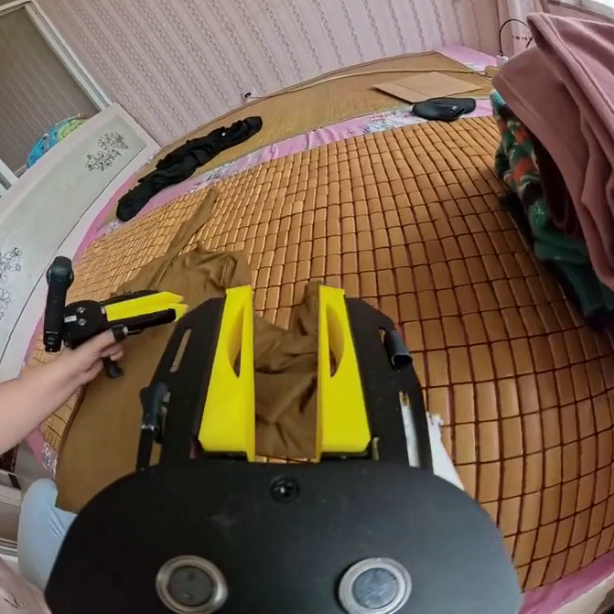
**What distance separates the spot at (x=292, y=88) from the camera in m?**
Somewhere near 1.142 meters.

**Say the depth of the spot at (x=283, y=263). In m, please.**
About 0.425 meters.

**Any idea how far the spot at (x=283, y=263) is from the spot at (x=388, y=247) in m?**
Close to 0.173 meters.

**please estimate depth for the spot at (x=327, y=113)
In m, please.**
Depth: 0.739 meters.

